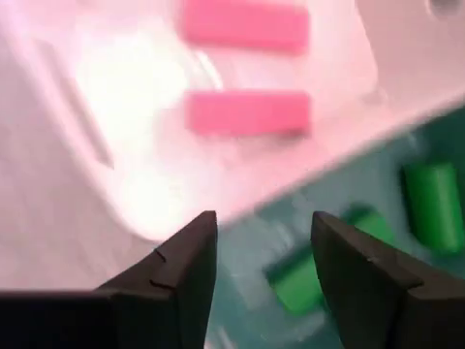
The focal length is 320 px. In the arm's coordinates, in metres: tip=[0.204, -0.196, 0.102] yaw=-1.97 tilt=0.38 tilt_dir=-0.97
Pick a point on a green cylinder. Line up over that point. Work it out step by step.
Green cylinder: at (438, 227)
Spot straight below the gripper: (213, 196)
Error right in the picture ≈ 0.158 m
Error up in the picture ≈ -0.023 m
Picture right, in the arm's axes = (cos(yaw), sin(yaw)) = (cos(-1.97), sin(-1.97)) = (-0.389, -0.921)
Picture up, in the arm's axes = (-sin(yaw), cos(yaw)) = (0.921, -0.389)
Move = error right * picture right + error up * picture up = 0.158 * (-0.389, -0.921) + (-0.023) * (0.921, -0.389) = (-0.083, -0.137) m
Goal = tip + move = (0.204, -0.196) + (-0.083, -0.137) = (0.121, -0.333) m
Distance to move = sqrt((-0.083)^2 + (-0.137)^2) = 0.160 m
Already lined up (within 0.02 m)? 0.160 >= 0.02, so no
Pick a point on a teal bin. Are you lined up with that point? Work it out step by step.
Teal bin: at (464, 137)
Spot straight below the gripper: (213, 196)
Error right in the picture ≈ 0.162 m
Error up in the picture ≈ 0.040 m
Picture right, in the arm's axes = (cos(yaw), sin(yaw)) = (cos(-1.97), sin(-1.97)) = (-0.389, -0.921)
Picture up, in the arm's axes = (-sin(yaw), cos(yaw)) = (0.921, -0.389)
Move = error right * picture right + error up * picture up = 0.162 * (-0.389, -0.921) + 0.040 * (0.921, -0.389) = (-0.026, -0.165) m
Goal = tip + move = (0.204, -0.196) + (-0.026, -0.165) = (0.178, -0.361) m
Distance to move = sqrt((-0.026)^2 + (-0.165)^2) = 0.167 m
Lined up (within 0.02 m)? 0.167 >= 0.02, so no
